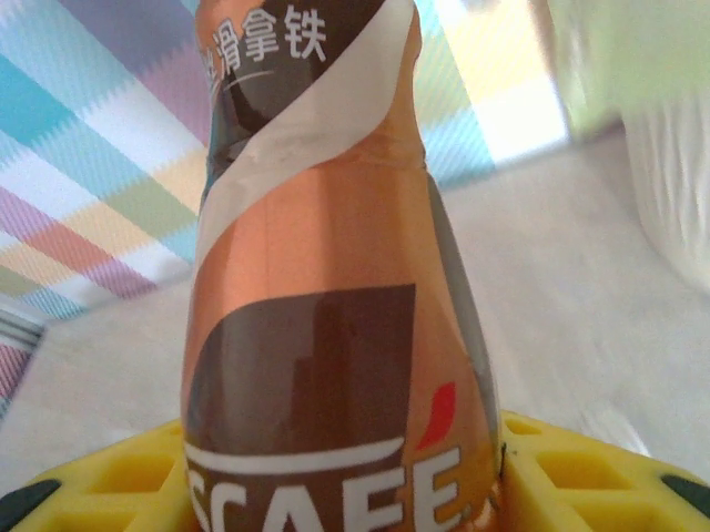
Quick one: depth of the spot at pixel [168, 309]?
626 mm

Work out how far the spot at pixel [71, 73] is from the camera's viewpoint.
394 mm

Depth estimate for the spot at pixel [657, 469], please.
64 mm

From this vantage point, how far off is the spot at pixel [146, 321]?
637 mm

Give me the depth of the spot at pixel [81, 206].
540 mm

